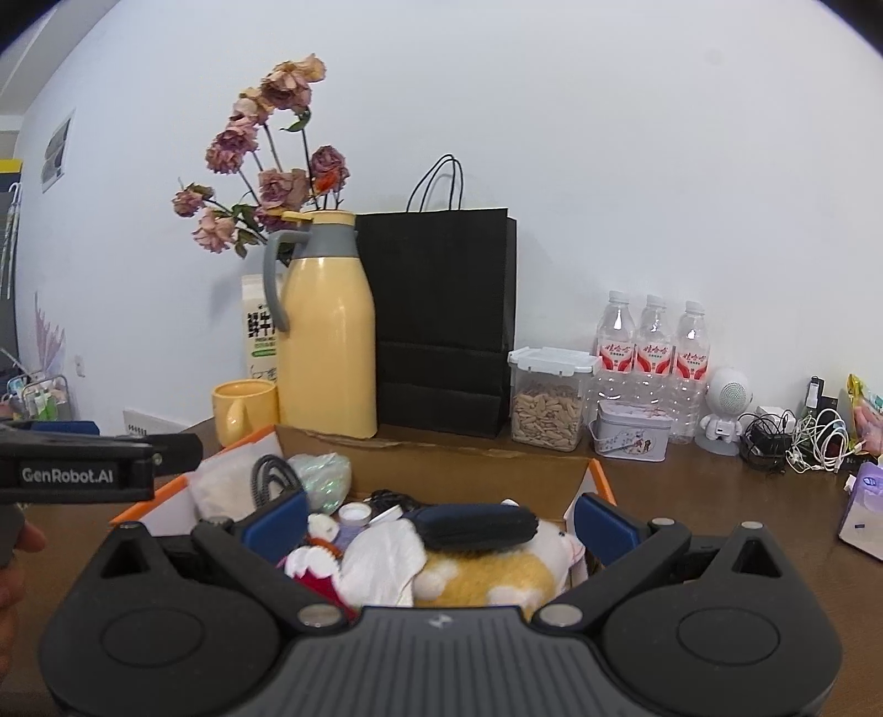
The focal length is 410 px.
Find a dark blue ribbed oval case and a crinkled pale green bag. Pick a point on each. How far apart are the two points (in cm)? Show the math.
Dark blue ribbed oval case: at (469, 524), depth: about 23.8 cm
Crinkled pale green bag: at (323, 477), depth: about 35.8 cm
Gap across the image: about 12.5 cm
Depth gap = 35.8 - 23.8 = 12.0 cm
Straight-line distance = sqrt(gap across the image^2 + depth gap^2) = sqrt(12.5^2 + 12.0^2) = 17.3 cm
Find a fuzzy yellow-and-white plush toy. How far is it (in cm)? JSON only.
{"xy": [497, 568], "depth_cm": 23.2}
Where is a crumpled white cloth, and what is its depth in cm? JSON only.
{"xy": [381, 563], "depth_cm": 25.1}
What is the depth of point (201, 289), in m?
0.850
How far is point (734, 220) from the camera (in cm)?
50.8
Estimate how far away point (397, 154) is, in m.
0.637
